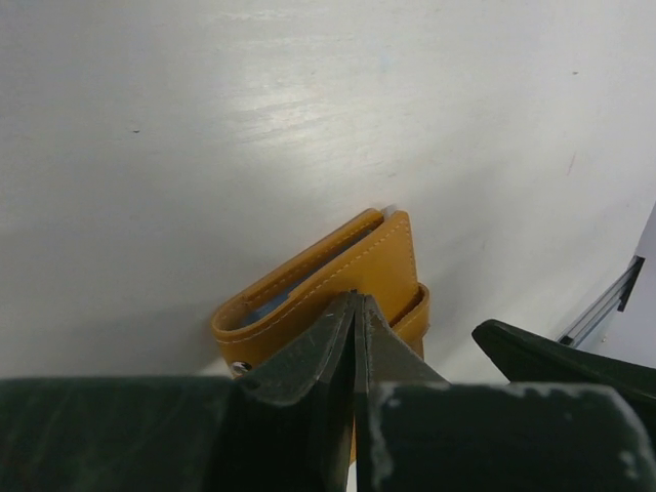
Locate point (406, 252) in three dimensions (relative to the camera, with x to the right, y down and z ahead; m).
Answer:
(0.030, 0.003, 0.168)

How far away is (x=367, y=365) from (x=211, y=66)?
0.07 m

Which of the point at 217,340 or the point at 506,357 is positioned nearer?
the point at 217,340

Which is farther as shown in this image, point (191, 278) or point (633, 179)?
point (633, 179)

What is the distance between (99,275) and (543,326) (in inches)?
14.82

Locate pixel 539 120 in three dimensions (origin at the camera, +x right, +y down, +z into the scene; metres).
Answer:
(0.109, -0.065, 0.219)

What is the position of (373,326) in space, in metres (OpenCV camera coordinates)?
(0.011, 0.019, 0.107)

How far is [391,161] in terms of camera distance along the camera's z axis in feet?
0.52

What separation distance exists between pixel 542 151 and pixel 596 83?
59 millimetres

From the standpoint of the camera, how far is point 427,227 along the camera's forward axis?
19.1cm

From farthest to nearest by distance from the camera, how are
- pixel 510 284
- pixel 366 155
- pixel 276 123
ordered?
pixel 510 284, pixel 366 155, pixel 276 123

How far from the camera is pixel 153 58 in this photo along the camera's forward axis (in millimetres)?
96

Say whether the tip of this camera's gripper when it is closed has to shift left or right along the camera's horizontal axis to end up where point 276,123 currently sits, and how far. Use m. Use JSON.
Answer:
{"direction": "left", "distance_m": 0.024}

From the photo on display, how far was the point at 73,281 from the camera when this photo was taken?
10.5 cm

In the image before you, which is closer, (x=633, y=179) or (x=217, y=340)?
(x=217, y=340)

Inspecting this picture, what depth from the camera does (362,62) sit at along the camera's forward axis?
0.13 meters

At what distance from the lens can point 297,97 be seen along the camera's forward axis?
0.12 m

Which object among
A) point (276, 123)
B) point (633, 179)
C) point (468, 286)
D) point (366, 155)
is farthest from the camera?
point (633, 179)

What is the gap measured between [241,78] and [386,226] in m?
0.07

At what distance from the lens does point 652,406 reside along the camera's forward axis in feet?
0.46

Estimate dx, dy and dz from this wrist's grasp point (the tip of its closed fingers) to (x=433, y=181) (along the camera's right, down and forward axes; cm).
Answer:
(3.3, -4.5, 3.1)

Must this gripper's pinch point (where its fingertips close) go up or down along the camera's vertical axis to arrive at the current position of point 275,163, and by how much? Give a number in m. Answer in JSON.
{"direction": "up", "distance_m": 0.041}

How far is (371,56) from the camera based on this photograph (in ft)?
0.43

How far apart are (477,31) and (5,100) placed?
0.473 ft

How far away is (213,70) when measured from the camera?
105 mm

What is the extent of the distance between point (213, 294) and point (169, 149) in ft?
0.14

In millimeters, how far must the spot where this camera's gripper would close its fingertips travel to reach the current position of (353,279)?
8
